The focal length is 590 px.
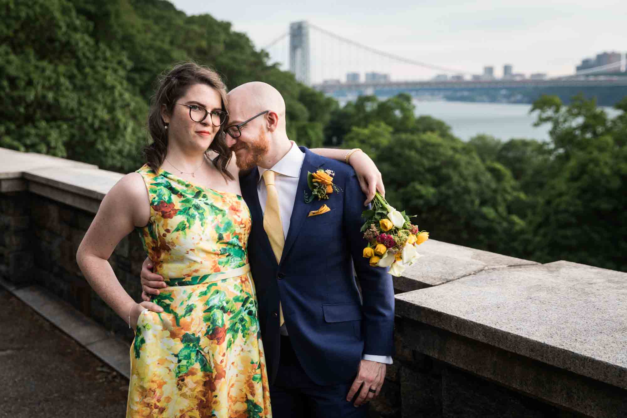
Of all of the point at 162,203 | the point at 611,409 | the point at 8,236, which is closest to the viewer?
the point at 611,409

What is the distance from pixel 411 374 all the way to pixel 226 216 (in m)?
0.84

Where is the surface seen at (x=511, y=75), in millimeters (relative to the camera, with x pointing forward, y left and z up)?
(51906, -17476, 11808)

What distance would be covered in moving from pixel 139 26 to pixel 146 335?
1770 centimetres

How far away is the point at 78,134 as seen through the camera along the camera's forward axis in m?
13.9

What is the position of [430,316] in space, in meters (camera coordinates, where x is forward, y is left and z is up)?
(1.73, -0.34, -0.32)

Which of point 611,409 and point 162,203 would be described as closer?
point 611,409

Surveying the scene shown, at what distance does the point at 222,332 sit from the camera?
1.81 m

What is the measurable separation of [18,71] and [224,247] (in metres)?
12.7

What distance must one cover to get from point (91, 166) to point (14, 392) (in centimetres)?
224

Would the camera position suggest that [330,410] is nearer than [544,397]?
No

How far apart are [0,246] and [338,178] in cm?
367

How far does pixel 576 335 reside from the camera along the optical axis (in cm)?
149

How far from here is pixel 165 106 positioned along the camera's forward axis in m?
1.88

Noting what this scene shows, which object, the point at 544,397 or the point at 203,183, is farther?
the point at 203,183

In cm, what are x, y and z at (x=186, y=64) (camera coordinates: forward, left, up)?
(192, 42, 47)

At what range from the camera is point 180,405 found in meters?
1.82

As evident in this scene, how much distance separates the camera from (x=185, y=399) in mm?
1819

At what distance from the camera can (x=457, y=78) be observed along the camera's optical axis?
177 ft

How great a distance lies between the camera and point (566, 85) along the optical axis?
1532 inches

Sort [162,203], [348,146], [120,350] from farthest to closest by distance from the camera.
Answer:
[348,146], [120,350], [162,203]

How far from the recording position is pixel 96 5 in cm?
1594

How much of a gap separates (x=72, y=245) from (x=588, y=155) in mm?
17310
